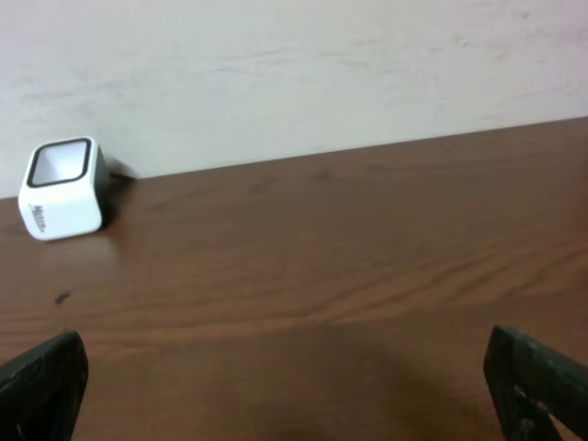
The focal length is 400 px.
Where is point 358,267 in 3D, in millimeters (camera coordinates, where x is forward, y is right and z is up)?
(376, 60, -44)

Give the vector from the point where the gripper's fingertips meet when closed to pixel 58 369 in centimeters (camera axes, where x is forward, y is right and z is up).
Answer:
(-1.2, -4.7, 0.2)

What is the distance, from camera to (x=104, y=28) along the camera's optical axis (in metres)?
0.493

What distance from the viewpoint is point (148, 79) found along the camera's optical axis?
1.739 feet

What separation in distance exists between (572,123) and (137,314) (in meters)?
0.667

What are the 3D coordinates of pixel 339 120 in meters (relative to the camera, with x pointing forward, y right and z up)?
(0.590, 0.067, 0.148)

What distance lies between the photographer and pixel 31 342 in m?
0.330

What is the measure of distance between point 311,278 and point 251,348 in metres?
0.091

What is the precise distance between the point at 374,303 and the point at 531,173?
30.7cm

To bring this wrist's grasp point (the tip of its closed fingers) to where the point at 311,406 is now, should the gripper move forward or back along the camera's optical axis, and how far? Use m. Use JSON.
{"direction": "forward", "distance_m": 0.166}

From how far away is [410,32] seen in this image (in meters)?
0.538

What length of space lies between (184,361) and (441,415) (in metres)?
0.183

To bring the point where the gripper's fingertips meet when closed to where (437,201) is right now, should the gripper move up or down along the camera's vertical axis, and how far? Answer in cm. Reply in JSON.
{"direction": "up", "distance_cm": 5.6}

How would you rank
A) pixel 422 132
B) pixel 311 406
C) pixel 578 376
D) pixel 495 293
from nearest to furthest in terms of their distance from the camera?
pixel 578 376
pixel 311 406
pixel 495 293
pixel 422 132

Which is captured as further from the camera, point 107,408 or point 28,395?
point 107,408

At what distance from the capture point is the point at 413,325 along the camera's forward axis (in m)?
0.311

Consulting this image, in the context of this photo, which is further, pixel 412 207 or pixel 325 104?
pixel 325 104

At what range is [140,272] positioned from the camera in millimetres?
402

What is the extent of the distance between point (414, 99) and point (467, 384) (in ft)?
1.423

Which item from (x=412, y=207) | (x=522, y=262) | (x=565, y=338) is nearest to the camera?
(x=565, y=338)

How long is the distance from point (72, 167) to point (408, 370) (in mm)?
446

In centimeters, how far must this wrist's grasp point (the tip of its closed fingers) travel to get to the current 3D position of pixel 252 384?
20.2

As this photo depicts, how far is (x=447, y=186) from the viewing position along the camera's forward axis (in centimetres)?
49.0

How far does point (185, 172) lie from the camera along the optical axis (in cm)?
60.5

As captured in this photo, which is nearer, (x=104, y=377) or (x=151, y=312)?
(x=104, y=377)

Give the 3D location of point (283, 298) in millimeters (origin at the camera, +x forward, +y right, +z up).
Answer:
(351, -9, -68)

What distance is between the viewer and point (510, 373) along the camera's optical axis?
0.087 m
